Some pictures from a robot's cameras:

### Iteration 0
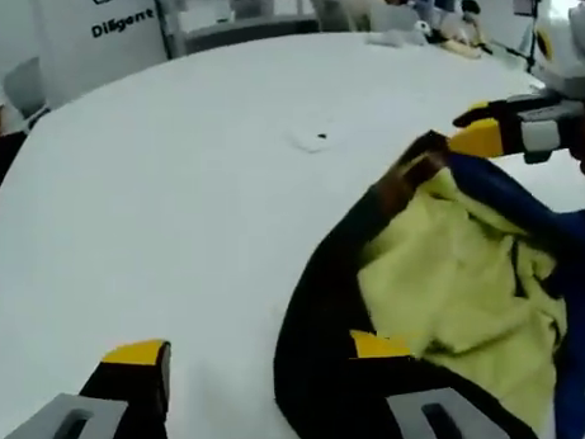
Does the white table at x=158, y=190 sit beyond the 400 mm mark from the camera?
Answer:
no

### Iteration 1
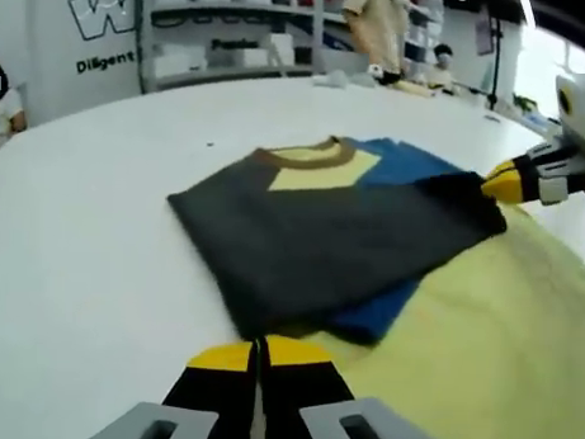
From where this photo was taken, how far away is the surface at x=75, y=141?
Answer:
357 mm
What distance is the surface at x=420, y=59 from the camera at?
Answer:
3465 mm
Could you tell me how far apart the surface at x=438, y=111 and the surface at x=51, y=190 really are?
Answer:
985 mm

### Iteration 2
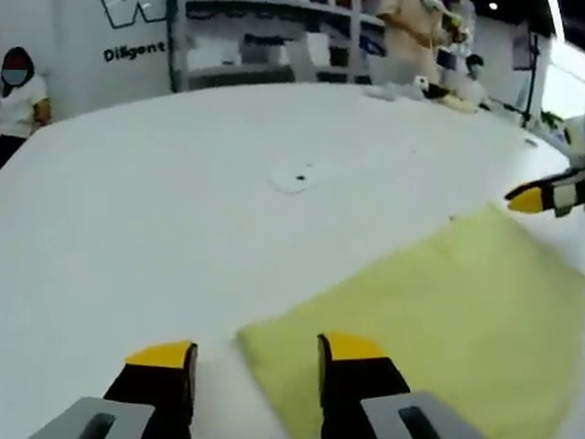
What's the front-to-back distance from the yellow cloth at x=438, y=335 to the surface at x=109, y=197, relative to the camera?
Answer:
93 mm
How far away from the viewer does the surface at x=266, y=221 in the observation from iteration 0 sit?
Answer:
210 mm
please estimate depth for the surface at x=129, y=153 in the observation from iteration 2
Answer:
334 mm
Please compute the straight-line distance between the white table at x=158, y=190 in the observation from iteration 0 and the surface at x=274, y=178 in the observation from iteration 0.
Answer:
112 mm
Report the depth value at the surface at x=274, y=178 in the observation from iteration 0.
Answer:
245 mm
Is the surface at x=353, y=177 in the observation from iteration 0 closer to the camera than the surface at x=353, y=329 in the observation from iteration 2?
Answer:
no
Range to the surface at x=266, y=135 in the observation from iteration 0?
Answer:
297 mm
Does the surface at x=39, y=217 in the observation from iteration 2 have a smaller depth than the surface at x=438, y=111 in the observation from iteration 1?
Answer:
yes
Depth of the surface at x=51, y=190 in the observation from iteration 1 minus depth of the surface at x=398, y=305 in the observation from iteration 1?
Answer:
76 mm
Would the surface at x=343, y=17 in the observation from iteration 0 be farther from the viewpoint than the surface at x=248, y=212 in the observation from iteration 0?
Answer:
yes
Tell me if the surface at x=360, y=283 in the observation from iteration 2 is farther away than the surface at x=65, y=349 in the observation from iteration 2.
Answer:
yes
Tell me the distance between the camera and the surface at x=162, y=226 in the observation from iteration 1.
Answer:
190 mm
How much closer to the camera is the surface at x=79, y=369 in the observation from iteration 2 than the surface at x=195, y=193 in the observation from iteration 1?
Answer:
120 mm
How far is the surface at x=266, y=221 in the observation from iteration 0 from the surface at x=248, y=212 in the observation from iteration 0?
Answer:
19 mm
